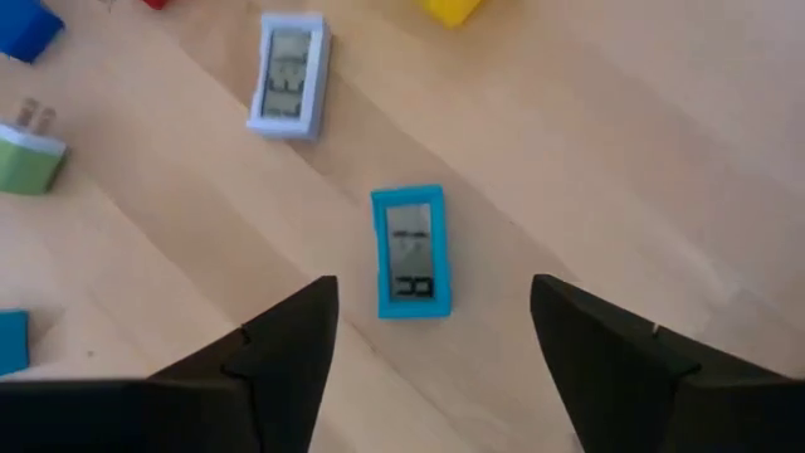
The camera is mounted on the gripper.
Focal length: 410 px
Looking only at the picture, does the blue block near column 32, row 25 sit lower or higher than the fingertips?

higher

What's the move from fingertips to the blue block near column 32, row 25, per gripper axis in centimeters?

left by 22, up by 8, forward by 16

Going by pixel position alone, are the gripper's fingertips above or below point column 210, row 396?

above

